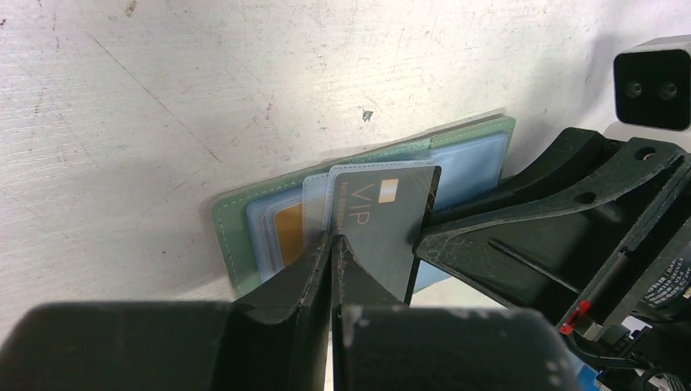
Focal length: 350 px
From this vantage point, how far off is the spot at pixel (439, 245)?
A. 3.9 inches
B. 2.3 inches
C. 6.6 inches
C.
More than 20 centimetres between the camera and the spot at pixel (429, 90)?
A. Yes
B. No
B.
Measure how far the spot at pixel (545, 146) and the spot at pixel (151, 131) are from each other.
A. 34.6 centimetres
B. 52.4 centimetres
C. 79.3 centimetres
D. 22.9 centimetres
D.
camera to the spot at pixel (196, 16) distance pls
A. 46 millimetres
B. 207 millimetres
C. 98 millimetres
C.
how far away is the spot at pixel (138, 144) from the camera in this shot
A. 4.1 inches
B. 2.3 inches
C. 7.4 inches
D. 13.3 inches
A.
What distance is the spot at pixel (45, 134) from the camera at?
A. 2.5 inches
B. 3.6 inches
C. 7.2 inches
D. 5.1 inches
B.
